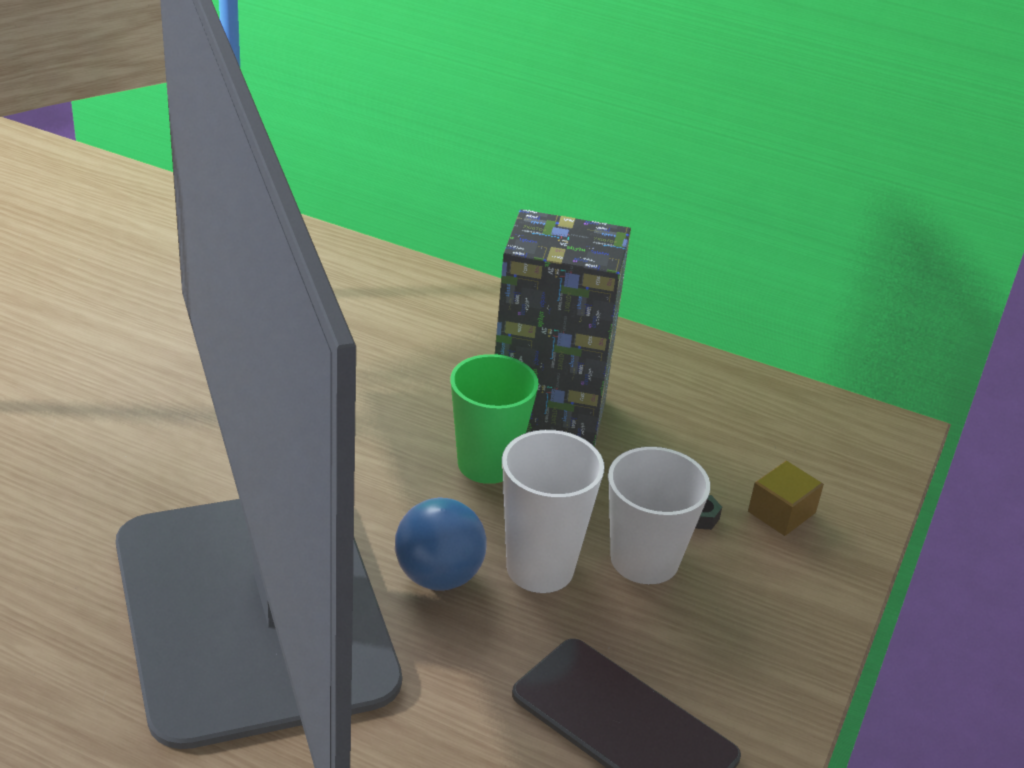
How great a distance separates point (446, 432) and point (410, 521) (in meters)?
0.182

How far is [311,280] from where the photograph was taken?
0.617m

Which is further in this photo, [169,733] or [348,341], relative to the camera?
[169,733]

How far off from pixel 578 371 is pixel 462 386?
0.306 ft

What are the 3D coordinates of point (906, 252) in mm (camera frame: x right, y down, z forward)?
(386, -129, 1427)

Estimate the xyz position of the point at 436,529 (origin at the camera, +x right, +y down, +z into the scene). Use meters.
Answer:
(-0.053, 0.102, 1.026)

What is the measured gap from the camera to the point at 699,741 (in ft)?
3.162

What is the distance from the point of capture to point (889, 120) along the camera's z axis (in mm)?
1362

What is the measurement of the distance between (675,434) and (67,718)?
540 mm

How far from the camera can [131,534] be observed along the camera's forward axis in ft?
3.520

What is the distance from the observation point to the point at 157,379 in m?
1.235

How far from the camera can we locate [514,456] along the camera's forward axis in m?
1.047

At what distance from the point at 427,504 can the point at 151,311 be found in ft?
1.329

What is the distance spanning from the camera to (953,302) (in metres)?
1.434

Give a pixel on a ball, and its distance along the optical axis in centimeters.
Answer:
[440, 544], 102.3 centimeters

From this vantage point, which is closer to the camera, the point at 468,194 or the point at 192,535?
the point at 192,535

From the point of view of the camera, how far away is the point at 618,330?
1344 millimetres

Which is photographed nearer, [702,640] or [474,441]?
[702,640]
